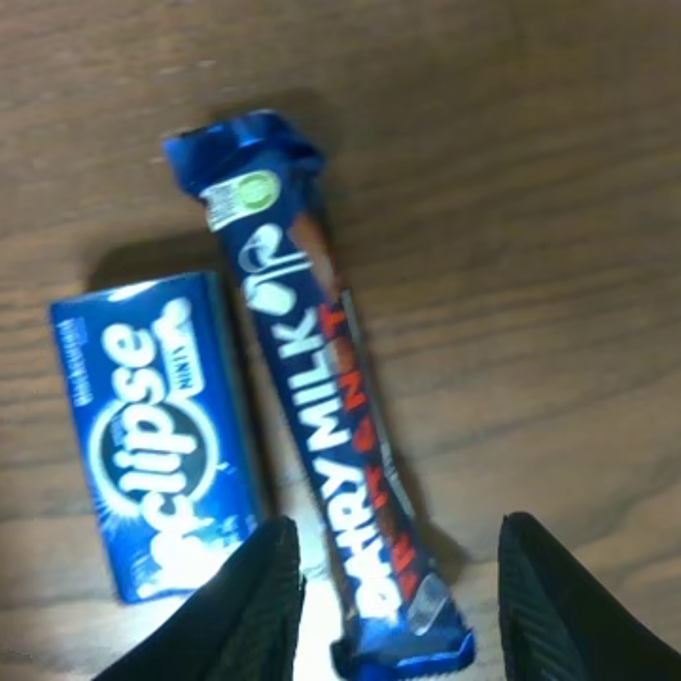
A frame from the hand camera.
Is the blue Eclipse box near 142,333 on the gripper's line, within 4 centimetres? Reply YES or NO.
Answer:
NO
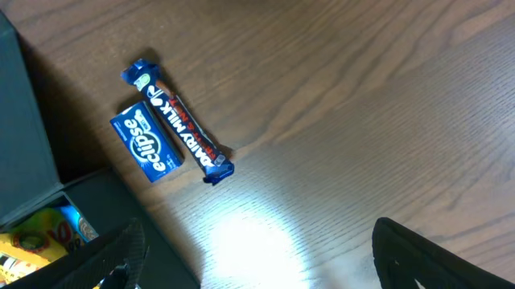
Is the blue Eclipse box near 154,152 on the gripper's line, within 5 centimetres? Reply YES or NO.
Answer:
NO
